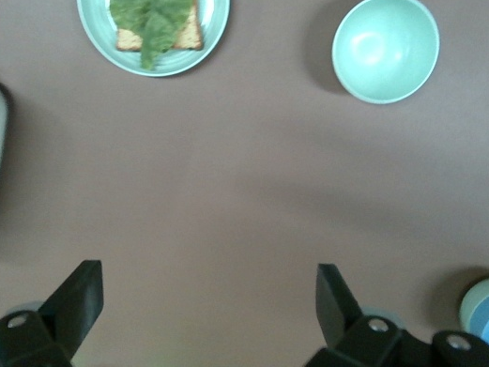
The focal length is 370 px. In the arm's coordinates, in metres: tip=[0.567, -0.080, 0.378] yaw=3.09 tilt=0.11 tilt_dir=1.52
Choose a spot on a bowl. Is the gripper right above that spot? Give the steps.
Bowl: pixel (387, 42)
Going straight down, the gripper lands at: (225, 137)
Gap right in the image: about 0.225 m
Gap up in the image: about 0.132 m
Image right, in the arm's axes = (cos(yaw), sin(yaw)) = (cos(3.09), sin(3.09)) = (-0.999, 0.052)
Image up, in the arm's axes = (-sin(yaw), cos(yaw)) = (-0.052, -0.999)
Move = gap right * image right + gap up * image up = 0.225 * (-0.999, 0.052) + 0.132 * (-0.052, -0.999) = (-0.232, -0.120) m
Goal = tip + move = (0.567, -0.080) + (-0.232, -0.120) = (0.335, -0.200) m
Length of the move = sqrt((-0.232)^2 + (-0.120)^2) = 0.261 m
Lined up (within 0.02 m)? 0.261 >= 0.02, so no
